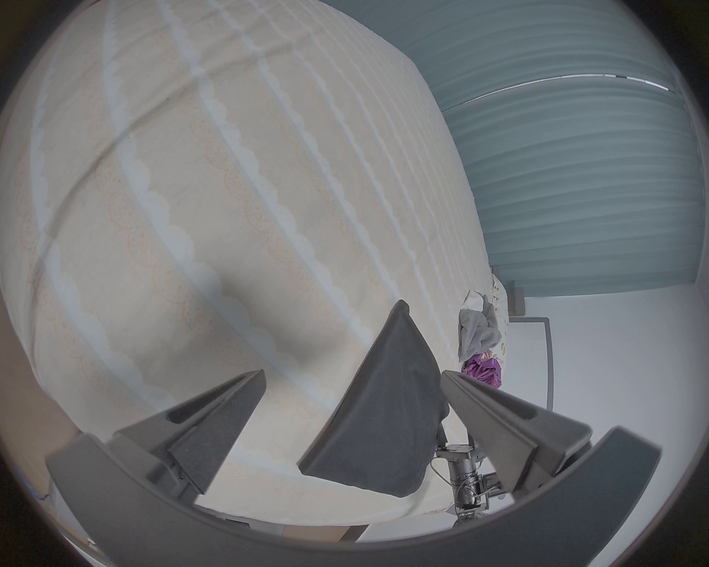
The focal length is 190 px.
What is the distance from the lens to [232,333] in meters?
0.113

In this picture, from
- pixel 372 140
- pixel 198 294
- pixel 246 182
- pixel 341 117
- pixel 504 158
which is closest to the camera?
pixel 198 294

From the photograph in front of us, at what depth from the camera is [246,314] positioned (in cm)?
12.1

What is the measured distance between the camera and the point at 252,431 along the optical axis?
111 millimetres

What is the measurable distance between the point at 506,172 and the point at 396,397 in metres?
1.576

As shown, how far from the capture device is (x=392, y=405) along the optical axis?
0.217 m

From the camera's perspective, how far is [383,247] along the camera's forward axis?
0.242 metres

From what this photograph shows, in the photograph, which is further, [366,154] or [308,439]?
[366,154]

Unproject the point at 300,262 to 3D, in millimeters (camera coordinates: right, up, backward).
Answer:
(-44, 18, -156)

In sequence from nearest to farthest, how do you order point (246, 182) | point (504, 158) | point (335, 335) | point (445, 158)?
point (246, 182), point (335, 335), point (445, 158), point (504, 158)

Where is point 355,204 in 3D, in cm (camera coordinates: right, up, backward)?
(0.2, 9.2, -21.0)

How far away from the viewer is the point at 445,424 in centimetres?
41.3

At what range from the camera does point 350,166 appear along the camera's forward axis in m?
0.207

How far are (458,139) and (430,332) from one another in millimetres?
1429

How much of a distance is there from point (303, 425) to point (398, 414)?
14.3 centimetres

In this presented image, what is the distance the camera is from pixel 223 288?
112mm

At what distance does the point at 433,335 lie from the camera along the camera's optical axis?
343 millimetres

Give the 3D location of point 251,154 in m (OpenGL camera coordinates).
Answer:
(-0.082, 0.105, -0.125)

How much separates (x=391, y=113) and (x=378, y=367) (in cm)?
45.4

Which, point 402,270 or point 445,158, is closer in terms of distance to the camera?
point 402,270

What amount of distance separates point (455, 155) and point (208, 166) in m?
1.115

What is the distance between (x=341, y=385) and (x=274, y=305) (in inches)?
4.15

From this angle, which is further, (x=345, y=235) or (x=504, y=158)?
(x=504, y=158)
